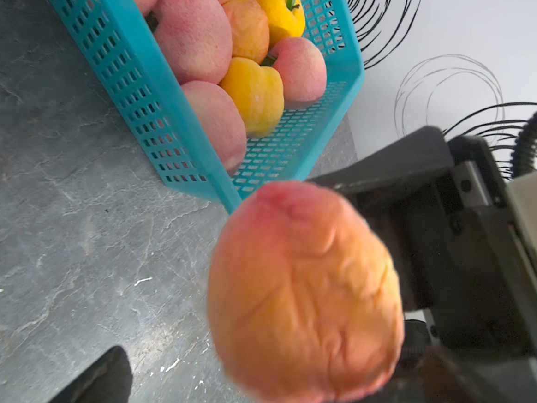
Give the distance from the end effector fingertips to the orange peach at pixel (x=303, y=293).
Right now, the orange peach at pixel (x=303, y=293) is 2.4 cm from the gripper tips.

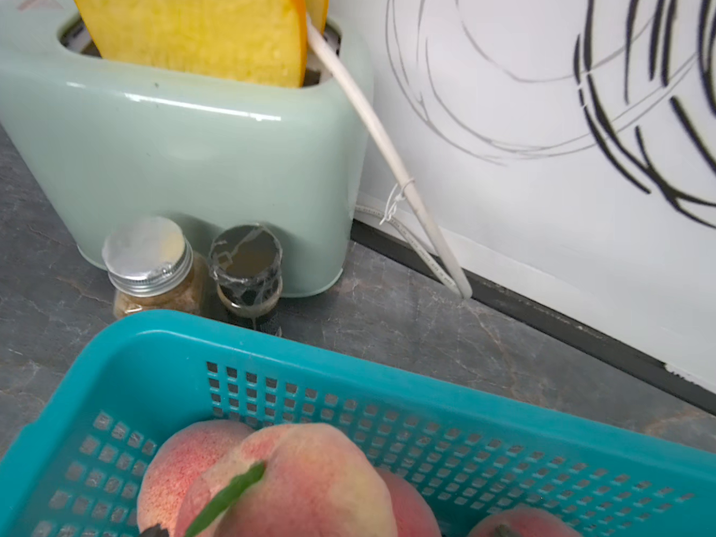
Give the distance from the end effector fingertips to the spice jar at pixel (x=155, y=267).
Right now, the spice jar at pixel (x=155, y=267) is 14.2 cm from the gripper tips.

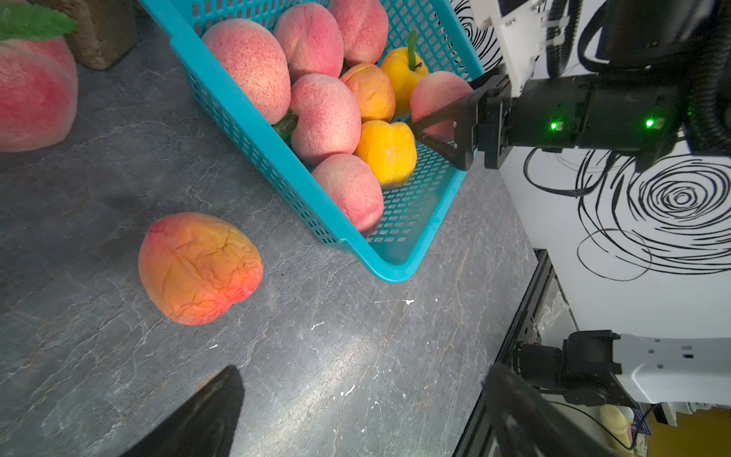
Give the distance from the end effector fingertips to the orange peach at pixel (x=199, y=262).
Right now, the orange peach at pixel (x=199, y=262) is 12.2 cm from the gripper tips.

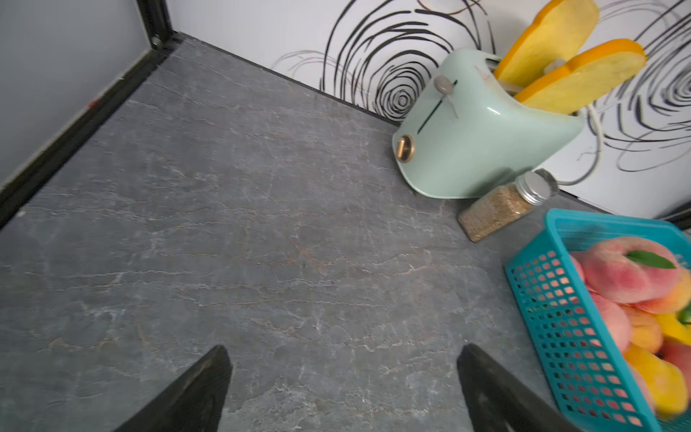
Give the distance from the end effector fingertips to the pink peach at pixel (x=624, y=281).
Right now, the pink peach at pixel (x=624, y=281) is 39.9 cm from the gripper tips.

